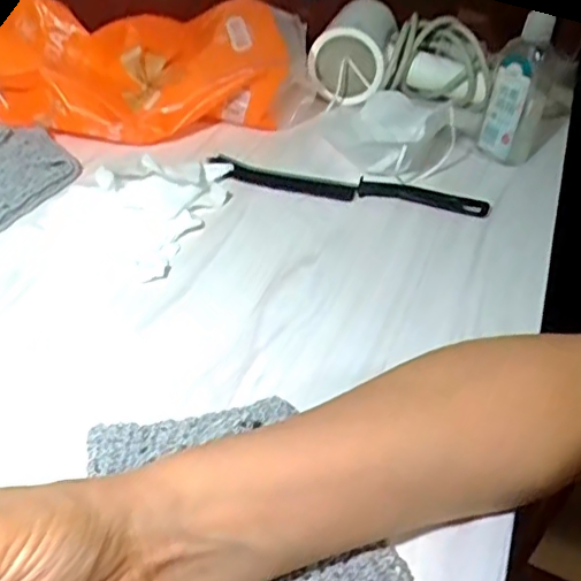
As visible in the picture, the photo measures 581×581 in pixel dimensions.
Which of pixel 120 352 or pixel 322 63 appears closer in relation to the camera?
pixel 120 352

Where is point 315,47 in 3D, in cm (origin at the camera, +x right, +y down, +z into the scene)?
(2.5, -23.7, 63.3)

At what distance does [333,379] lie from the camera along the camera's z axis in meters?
0.373

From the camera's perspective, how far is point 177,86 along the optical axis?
22.85 inches

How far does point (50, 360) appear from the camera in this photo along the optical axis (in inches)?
14.59

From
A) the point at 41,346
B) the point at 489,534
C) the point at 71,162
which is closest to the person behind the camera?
the point at 489,534

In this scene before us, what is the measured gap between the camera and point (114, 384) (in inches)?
14.19

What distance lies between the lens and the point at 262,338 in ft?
1.263

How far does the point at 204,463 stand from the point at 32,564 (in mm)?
72

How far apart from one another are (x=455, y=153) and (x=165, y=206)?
1.023 feet

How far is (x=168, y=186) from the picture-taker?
502mm

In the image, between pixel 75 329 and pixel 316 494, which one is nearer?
pixel 316 494

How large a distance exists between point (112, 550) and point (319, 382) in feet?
0.570

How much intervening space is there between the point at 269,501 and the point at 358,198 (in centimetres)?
32.2

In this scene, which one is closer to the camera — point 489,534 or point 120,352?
point 489,534

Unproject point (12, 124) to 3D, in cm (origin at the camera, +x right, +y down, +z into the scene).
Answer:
(-23.6, -14.1, 55.2)

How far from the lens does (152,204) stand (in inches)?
18.90

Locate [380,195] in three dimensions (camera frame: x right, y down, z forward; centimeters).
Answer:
(7.3, -7.7, 52.6)

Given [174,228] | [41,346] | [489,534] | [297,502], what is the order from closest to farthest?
[297,502], [489,534], [41,346], [174,228]

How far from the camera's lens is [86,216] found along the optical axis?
0.461 m

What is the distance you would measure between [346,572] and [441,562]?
0.154ft

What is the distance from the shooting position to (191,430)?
32.2cm

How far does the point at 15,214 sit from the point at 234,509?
314mm
